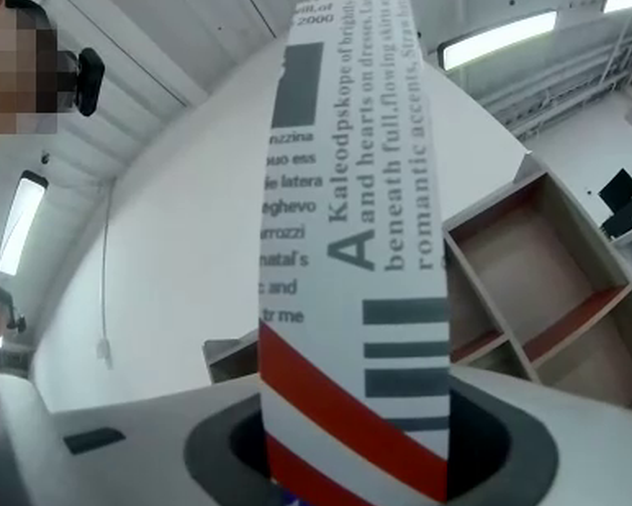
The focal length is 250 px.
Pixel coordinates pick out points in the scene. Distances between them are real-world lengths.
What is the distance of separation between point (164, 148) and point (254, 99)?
75.1 cm

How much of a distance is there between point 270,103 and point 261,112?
0.057 meters

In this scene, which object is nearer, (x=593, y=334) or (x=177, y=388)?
(x=593, y=334)

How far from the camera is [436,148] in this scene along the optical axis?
599 millimetres

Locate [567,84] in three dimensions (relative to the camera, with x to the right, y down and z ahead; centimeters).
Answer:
(350.5, -253.7, 196.2)

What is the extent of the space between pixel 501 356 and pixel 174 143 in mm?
1820

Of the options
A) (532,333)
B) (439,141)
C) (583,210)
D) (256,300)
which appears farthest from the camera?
(256,300)

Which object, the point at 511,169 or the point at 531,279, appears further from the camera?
the point at 511,169

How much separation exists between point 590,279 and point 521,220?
0.211 m

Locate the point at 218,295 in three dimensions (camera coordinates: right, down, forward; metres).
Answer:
(-0.328, 0.141, 0.828)

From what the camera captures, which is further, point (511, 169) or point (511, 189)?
point (511, 169)

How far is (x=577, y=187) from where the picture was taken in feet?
7.533

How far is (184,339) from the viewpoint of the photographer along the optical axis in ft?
2.827

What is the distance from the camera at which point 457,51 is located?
1192mm

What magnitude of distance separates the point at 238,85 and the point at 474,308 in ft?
5.070

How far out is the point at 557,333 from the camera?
307 millimetres

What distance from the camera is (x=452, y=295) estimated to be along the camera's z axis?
484 millimetres

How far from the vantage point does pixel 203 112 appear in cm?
133.2

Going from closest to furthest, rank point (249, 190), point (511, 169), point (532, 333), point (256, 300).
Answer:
point (532, 333) → point (511, 169) → point (256, 300) → point (249, 190)

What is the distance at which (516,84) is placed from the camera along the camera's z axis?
196.3 cm

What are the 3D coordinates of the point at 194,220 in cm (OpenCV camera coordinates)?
(-51.2, -13.2, 101.7)

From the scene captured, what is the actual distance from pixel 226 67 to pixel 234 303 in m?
1.546

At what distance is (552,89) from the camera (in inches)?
81.35
